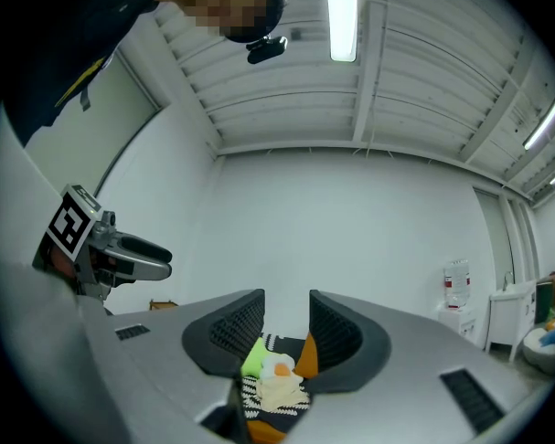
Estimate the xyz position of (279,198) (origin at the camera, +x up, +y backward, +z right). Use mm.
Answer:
(280, -1639, 21)

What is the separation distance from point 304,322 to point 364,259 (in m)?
0.828

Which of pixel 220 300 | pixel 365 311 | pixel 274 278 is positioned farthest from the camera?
pixel 274 278

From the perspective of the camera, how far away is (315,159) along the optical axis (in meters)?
1.752

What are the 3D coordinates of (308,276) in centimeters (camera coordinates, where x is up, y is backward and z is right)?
(-52.1, -124.8, 29.3)

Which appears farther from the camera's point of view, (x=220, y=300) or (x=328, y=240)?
(x=328, y=240)

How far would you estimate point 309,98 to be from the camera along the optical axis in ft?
4.098

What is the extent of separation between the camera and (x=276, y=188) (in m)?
1.705

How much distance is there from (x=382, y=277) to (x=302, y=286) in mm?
790

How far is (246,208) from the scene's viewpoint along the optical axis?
1689 mm

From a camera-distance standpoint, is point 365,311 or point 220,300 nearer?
point 365,311

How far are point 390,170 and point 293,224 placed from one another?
149.4 cm

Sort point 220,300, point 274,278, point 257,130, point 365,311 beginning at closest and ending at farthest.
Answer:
point 365,311 → point 220,300 → point 274,278 → point 257,130

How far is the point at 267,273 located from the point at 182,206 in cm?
136.6

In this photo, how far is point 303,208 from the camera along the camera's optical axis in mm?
1524

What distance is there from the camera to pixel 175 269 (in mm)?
1460

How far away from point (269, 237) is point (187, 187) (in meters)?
1.311

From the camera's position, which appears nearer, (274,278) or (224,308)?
(224,308)

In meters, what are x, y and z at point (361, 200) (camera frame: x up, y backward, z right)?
(0.244, -1.398, 0.950)

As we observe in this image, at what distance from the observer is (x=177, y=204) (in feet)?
5.060

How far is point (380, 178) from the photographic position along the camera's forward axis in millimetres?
1430

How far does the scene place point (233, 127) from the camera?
5.908 feet

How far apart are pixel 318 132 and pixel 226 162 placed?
152.0cm
